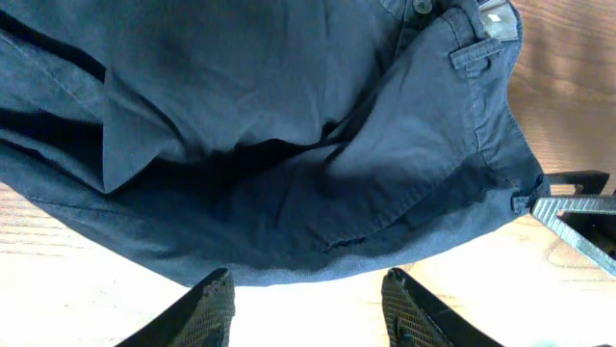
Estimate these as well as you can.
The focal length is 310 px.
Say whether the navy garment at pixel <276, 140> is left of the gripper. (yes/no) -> yes
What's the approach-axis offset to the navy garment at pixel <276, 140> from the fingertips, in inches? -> 7.5 inches
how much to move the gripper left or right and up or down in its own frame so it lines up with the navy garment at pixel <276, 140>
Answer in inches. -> left: 1.1 inches, then down: 0.9 inches
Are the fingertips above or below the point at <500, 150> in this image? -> below
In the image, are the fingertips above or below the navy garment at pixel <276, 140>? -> below
